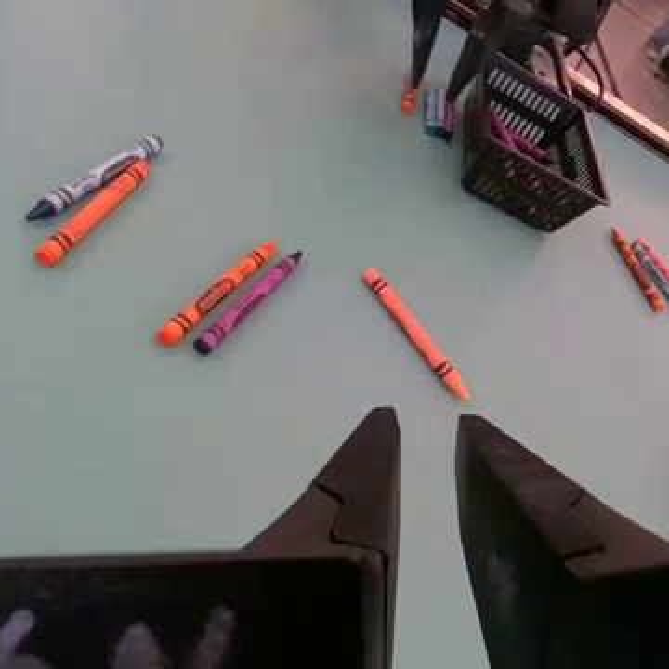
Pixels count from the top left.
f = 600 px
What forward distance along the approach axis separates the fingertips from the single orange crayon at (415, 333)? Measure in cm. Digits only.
21.5
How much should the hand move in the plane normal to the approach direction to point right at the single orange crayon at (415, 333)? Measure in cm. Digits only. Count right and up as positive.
0.7, -5.8
